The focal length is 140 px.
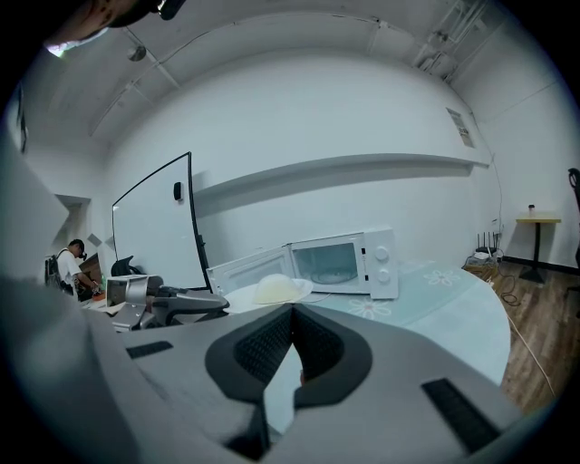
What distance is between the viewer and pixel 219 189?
3.082 feet

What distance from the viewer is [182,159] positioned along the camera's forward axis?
71.9 centimetres

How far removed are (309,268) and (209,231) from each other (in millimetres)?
835

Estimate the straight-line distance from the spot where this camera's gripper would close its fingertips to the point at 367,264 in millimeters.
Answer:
454

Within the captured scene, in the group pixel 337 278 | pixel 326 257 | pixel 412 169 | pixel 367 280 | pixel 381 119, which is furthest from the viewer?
pixel 412 169

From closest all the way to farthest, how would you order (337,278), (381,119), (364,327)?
(364,327) → (337,278) → (381,119)

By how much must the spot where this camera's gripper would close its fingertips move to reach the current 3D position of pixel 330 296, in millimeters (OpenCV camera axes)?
(175, 226, 443)

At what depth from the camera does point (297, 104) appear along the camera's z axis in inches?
32.98

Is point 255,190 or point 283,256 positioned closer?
point 283,256

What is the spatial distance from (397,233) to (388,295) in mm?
826

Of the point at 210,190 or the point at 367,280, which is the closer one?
the point at 367,280

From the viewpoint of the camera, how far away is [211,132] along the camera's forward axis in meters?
0.856

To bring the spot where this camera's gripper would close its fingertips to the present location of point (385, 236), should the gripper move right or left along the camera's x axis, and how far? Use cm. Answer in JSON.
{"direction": "right", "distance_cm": 30.7}

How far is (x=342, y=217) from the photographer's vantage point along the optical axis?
0.992 m

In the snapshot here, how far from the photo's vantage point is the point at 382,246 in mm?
394

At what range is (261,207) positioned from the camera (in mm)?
1002

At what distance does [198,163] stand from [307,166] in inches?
32.67

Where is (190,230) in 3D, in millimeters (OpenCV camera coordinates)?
(-612, -11, 723)

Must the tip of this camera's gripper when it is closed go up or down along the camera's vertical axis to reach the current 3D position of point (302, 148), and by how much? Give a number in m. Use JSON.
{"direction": "up", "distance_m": 0.623}

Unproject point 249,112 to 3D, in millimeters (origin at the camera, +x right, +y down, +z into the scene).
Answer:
(-328, -938, 847)

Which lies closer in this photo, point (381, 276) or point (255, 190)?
point (381, 276)

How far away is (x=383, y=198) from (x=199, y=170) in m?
1.456

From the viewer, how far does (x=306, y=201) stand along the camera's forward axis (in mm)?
997

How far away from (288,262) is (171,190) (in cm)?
89.4

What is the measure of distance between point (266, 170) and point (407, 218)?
3.961ft

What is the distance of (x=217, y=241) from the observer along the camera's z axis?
3.312ft

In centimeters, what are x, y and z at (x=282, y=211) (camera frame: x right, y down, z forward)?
(-6.8, -15.4, 100.0)
